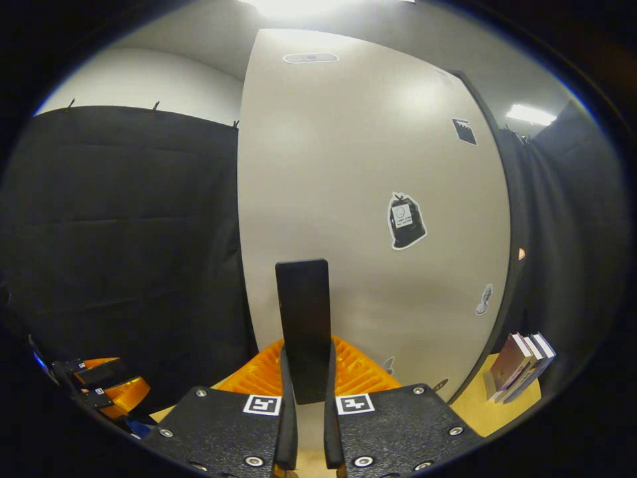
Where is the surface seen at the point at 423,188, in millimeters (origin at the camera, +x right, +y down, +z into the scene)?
(88, -48, 159)

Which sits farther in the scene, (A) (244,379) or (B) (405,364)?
(B) (405,364)

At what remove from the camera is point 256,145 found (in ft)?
0.55

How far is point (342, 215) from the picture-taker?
16.1 cm

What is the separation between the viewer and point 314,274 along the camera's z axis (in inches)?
5.13

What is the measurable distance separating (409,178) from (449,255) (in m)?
0.08

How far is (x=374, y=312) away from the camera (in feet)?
0.53

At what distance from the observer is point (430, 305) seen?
0.16 meters

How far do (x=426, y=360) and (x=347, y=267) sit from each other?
5.72 inches

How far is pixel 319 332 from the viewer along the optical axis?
134mm

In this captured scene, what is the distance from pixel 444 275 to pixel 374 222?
0.275 feet

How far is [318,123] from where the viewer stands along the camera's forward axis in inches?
6.45

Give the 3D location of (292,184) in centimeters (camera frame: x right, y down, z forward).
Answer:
(-2.1, -5.1, 16.7)

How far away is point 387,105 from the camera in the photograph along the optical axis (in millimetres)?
154

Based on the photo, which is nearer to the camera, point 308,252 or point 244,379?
point 244,379

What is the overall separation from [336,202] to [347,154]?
0.05 meters

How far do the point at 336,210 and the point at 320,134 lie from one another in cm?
7.9

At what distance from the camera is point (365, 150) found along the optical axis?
0.16 m

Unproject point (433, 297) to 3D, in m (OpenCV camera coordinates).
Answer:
(0.101, 0.056, 0.159)

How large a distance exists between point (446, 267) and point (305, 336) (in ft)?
0.43
